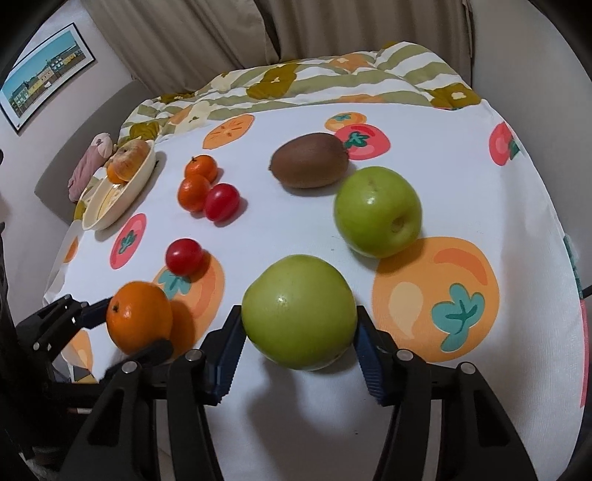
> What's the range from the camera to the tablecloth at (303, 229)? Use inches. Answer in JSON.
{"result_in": 6.6}
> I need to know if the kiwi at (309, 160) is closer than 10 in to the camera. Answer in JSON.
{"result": true}
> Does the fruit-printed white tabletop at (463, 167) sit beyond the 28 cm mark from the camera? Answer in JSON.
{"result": false}
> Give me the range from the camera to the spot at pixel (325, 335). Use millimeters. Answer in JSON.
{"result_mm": 87}
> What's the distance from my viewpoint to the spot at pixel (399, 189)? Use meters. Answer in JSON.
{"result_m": 0.106}
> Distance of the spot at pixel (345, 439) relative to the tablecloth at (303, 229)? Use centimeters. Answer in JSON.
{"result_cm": 14.5}
